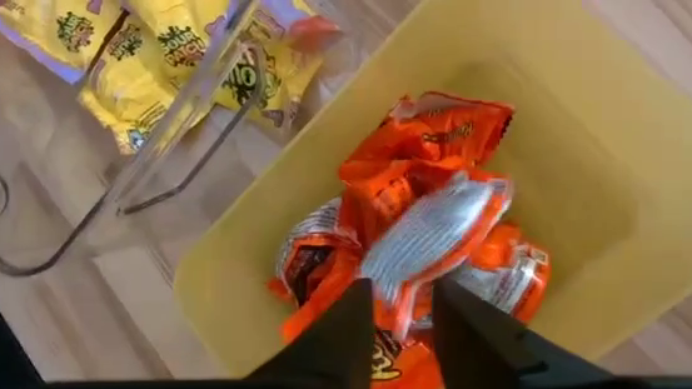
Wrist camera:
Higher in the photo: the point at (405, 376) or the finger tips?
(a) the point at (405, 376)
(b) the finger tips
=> b
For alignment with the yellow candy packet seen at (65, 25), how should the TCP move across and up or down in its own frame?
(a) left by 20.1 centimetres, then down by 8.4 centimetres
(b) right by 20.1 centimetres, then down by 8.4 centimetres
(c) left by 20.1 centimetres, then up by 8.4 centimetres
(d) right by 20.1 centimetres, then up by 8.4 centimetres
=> c
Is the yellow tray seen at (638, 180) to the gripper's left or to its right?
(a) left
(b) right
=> b
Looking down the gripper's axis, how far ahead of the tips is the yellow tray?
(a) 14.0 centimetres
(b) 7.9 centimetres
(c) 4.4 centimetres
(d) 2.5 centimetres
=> b
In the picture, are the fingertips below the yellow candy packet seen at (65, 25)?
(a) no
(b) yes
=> b
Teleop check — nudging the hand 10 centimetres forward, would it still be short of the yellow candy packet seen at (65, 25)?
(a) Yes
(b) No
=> a
